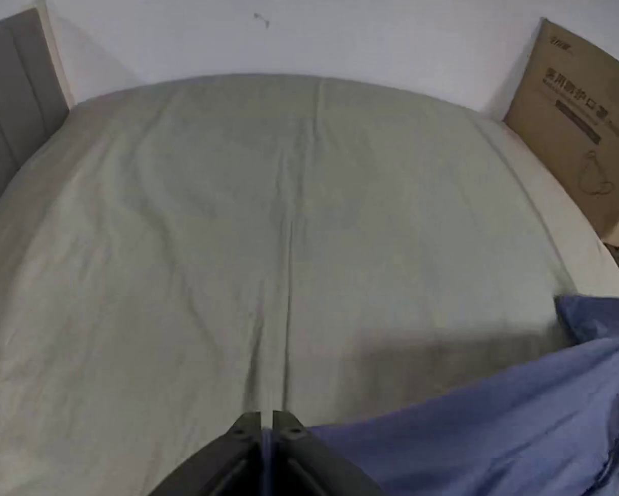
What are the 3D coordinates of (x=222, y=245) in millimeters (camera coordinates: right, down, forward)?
(-96, -5, 310)

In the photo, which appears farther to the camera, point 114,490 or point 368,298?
point 368,298

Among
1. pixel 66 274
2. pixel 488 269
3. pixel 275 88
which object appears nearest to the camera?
pixel 66 274

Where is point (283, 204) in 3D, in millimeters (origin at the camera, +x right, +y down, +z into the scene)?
(-32, -56, 366)

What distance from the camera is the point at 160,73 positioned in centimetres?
66.9

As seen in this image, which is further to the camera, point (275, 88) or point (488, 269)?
point (275, 88)

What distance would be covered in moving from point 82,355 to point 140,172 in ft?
0.944

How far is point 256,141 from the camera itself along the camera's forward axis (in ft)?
1.508

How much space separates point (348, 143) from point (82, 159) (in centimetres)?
48.2

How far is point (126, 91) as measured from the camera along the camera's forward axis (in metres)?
0.636

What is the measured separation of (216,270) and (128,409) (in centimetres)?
16.4

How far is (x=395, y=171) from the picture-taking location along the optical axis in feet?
1.509

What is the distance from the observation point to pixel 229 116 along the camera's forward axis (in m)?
0.518

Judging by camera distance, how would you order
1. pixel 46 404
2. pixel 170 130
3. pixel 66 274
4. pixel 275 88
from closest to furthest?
pixel 46 404 → pixel 66 274 → pixel 170 130 → pixel 275 88

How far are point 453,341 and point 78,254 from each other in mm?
447

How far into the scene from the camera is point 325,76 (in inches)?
30.56

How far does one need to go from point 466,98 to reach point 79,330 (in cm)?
120.1

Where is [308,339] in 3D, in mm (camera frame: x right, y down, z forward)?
(0, 84, 256)

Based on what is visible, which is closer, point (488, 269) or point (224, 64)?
point (488, 269)

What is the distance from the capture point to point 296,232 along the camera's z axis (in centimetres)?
33.8

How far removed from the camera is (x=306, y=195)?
1.259ft

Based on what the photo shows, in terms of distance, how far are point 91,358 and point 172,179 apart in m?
0.267

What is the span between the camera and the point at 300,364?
23.9cm
